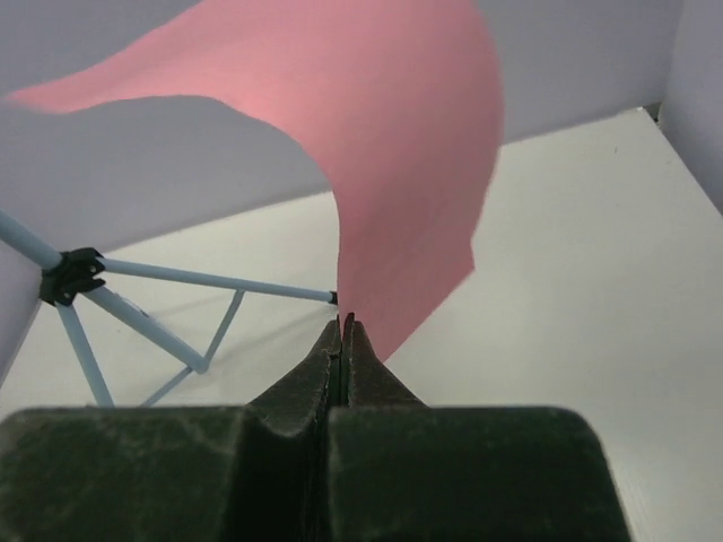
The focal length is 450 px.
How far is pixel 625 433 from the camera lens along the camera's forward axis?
0.423 m

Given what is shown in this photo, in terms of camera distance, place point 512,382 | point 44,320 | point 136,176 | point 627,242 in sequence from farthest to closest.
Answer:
point 44,320
point 136,176
point 627,242
point 512,382

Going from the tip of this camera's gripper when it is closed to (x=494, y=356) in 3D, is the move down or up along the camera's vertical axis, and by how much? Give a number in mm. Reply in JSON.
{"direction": "down", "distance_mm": 75}

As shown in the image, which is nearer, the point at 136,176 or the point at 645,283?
the point at 645,283

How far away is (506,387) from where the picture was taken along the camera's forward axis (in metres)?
0.483

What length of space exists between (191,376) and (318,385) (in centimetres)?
60.3

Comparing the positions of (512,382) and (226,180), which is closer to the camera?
(512,382)

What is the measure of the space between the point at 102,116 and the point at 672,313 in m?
0.790

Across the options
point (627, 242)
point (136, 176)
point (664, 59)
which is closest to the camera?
point (627, 242)

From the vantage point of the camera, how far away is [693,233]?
51.7 cm

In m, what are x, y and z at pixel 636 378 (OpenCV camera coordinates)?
(0.277, 0.107, 0.447)

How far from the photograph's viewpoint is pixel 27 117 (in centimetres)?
64.9

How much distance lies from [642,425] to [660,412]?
0.022 meters

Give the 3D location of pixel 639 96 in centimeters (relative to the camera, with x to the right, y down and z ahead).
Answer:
(40.7, -26.2, 64.8)

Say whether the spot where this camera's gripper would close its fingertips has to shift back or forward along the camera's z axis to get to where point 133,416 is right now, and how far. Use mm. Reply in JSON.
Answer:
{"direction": "back", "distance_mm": 115}

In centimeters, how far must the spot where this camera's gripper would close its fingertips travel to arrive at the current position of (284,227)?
62.6

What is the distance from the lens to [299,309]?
63.9 centimetres

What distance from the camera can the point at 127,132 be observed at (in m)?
0.673

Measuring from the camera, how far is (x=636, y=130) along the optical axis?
24.99 inches

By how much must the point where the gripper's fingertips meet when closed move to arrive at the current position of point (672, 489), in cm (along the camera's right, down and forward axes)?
(27.8, 17.1, 23.8)

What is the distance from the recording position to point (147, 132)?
674 mm

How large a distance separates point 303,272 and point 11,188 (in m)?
0.541

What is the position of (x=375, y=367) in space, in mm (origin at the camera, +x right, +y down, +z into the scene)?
(3, 22, 102)

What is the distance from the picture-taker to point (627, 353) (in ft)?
1.522

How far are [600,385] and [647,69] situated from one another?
1.511ft

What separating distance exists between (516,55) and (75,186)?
29.05 inches
